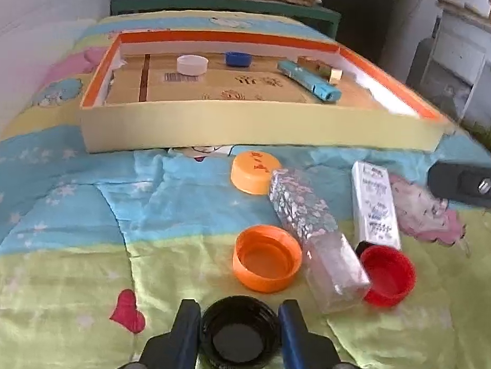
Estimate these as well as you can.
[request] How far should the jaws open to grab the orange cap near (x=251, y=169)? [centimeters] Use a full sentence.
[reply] To grasp the orange cap near (x=251, y=169), the gripper must open about 2.4cm.
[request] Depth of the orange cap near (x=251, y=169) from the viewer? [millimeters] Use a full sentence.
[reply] Relative to the camera, the orange cap near (x=251, y=169) sits at a depth of 183mm.
